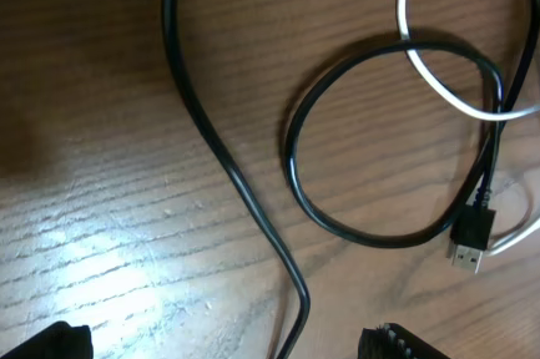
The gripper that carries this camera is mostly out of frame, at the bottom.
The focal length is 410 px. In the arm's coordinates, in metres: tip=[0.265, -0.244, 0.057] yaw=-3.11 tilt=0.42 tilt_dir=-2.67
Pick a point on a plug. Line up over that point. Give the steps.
Plug: at (472, 226)
Spot straight below the gripper: (159, 247)
Offset right in the picture ≈ 0.160 m
Offset up in the picture ≈ -0.008 m, ignoring height (the point only appears above the landing spot because of the viewpoint)
Picture right, in the arm's axes = (cos(yaw), sin(yaw)) = (cos(-3.11), sin(-3.11)) = (-1.000, -0.032)
Picture up, in the arm's axes = (-sin(yaw), cos(yaw)) = (0.032, -1.000)
Move = offset right × picture right + offset up × picture up = 0.160 × (-1.000, -0.032) + (-0.008) × (0.032, -1.000) = (-0.160, 0.003) m
Target = tip + move = (0.265, -0.244) + (-0.160, 0.003) = (0.105, -0.241) m
Length of the move = √((-0.160)² + 0.003²) = 0.160 m
Already lined up (within 0.02 m)? 0.160 ≥ 0.02, so no
